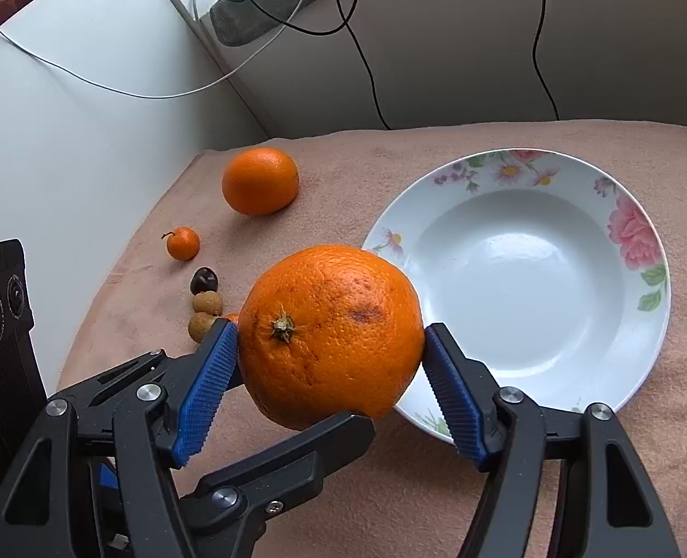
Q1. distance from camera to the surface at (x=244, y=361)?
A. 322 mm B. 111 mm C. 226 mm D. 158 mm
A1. B

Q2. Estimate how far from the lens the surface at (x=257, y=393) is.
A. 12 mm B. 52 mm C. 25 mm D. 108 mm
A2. D

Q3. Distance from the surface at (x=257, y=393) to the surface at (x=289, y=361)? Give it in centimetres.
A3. 2.1 cm.

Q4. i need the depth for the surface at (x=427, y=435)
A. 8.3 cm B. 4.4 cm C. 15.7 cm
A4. C

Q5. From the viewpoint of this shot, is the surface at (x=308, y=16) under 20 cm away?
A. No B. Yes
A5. A

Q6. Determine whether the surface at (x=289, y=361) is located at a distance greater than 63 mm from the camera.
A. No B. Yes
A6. B

